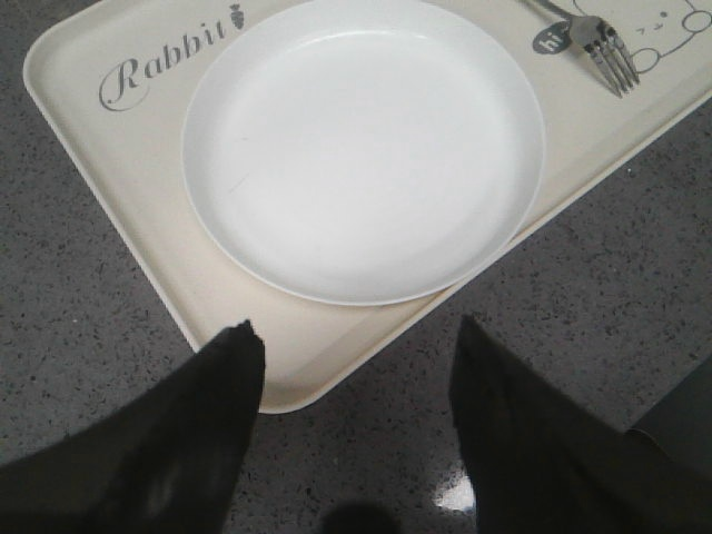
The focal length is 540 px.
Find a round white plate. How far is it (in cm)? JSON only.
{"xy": [364, 134], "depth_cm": 29.9}
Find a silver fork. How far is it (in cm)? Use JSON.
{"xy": [590, 30], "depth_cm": 31.5}
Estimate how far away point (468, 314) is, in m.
0.26
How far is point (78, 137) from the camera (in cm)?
30.4
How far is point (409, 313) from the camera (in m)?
0.26
